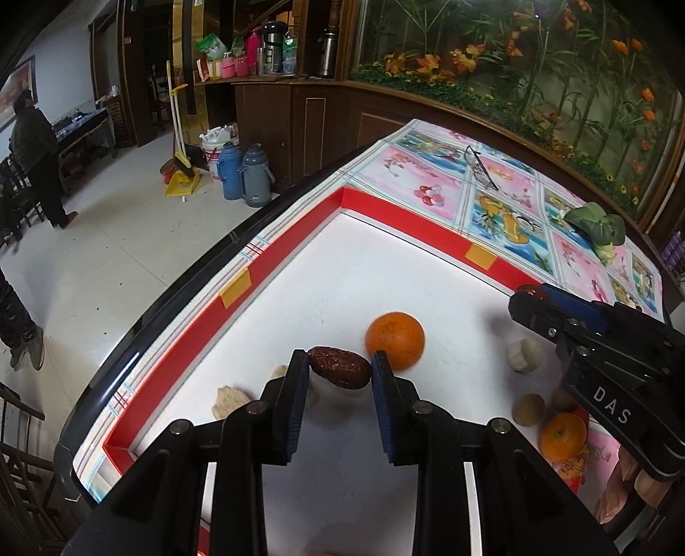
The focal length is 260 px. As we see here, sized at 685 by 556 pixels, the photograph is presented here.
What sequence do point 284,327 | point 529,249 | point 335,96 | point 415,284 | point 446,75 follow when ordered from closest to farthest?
point 284,327 → point 415,284 → point 529,249 → point 446,75 → point 335,96

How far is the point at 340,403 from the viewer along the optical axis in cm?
12.8

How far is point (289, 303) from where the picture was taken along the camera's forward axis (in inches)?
6.39

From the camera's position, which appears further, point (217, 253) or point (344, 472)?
point (217, 253)

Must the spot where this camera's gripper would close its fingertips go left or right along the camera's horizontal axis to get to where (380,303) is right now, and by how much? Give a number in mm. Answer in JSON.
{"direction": "right", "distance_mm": 27}

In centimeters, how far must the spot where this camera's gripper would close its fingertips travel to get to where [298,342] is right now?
2.9

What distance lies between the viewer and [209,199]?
1423 mm

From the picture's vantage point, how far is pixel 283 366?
126 millimetres

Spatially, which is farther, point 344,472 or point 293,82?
point 293,82

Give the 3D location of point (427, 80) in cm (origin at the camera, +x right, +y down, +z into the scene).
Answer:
(38.3, -91.5, 83.5)

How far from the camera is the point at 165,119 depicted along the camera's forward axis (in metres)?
2.365

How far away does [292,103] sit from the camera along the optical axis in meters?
1.011

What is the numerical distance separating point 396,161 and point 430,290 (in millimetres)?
214

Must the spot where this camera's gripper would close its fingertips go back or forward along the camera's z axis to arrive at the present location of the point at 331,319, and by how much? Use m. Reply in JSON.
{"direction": "forward", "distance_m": 0.028}

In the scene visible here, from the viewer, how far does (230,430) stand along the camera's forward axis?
0.065 meters

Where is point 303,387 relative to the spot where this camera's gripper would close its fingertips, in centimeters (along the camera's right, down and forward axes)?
(-1.4, 0.3, -3.3)

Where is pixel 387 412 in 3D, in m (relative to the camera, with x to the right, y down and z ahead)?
(0.015, 0.040, 0.078)

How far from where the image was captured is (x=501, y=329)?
169 mm

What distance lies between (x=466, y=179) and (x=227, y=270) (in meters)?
0.343

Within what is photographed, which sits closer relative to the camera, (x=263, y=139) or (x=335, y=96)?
(x=335, y=96)

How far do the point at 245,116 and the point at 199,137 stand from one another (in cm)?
47.6

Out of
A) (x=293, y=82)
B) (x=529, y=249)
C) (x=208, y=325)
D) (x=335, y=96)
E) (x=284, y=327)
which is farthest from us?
(x=335, y=96)

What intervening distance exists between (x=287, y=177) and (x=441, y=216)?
1272 mm

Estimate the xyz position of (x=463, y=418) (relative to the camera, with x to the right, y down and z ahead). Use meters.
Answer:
(0.072, 0.074, 0.127)

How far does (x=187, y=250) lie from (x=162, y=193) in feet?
2.443

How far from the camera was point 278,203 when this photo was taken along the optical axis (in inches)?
9.51

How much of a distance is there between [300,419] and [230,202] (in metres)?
1.573
